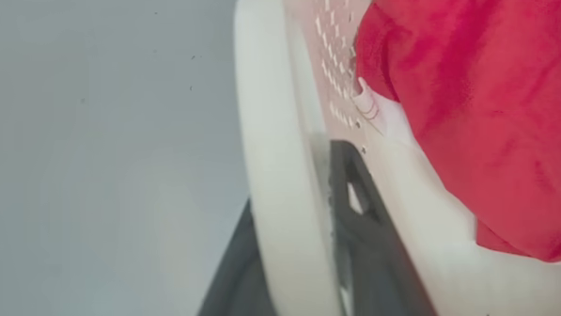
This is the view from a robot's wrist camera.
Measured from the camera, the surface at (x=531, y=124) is 18cm away.
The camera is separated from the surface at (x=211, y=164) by 23cm.
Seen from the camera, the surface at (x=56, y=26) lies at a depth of 23cm.
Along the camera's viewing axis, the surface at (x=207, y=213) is 23cm out.
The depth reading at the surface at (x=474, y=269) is 21cm.
